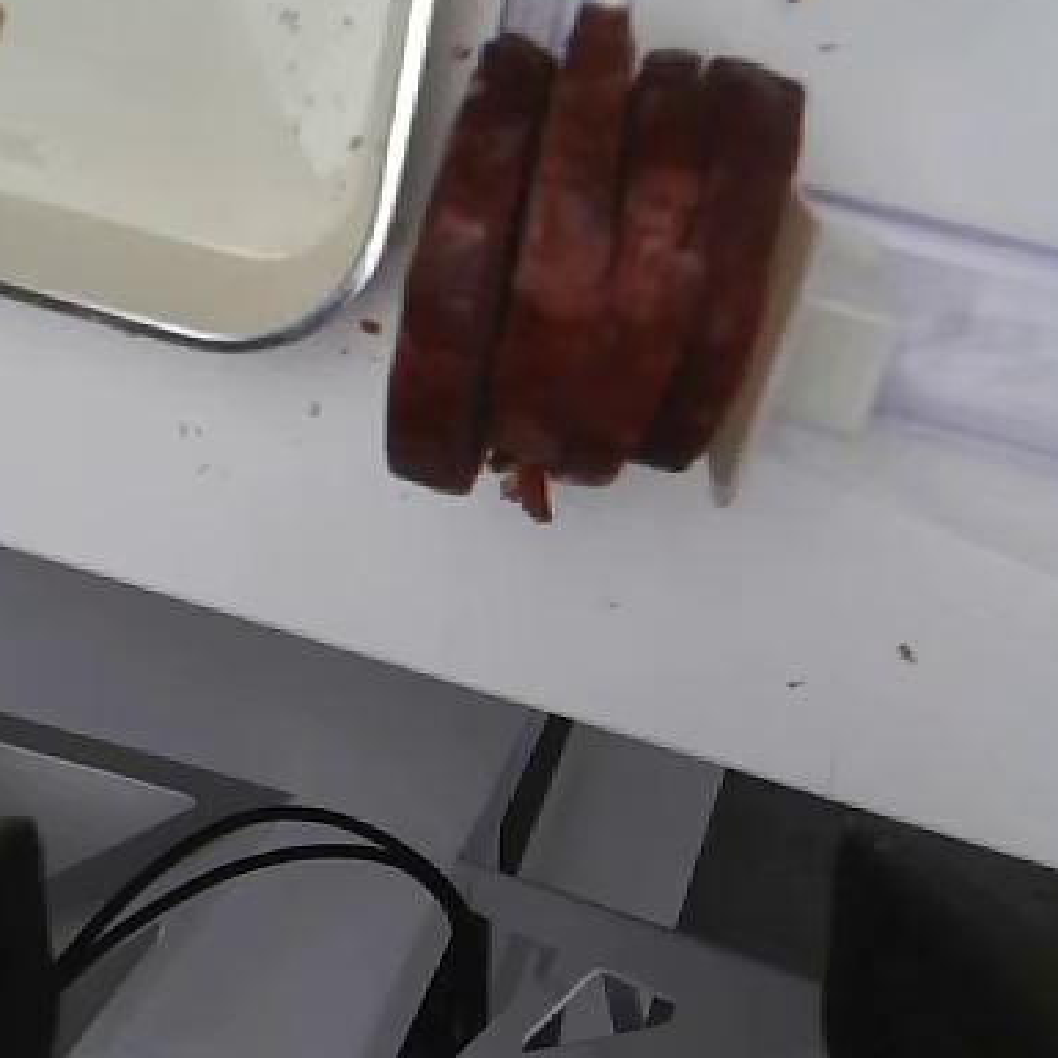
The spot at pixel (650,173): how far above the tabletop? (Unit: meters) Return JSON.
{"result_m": 0.056}
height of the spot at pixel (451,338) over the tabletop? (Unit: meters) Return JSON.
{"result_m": 0.067}
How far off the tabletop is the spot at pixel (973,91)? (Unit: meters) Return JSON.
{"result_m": 0.000}
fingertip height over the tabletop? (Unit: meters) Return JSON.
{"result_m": 0.134}
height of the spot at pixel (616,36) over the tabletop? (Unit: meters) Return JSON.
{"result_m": 0.043}
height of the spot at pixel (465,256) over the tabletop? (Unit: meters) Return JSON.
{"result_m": 0.067}
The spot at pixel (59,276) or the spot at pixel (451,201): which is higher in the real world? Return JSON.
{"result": "spot at pixel (451,201)"}
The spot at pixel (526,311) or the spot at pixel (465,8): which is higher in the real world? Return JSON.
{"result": "spot at pixel (526,311)"}
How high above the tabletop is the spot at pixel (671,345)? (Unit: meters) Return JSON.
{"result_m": 0.061}
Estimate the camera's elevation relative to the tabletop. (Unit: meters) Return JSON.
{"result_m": 0.228}
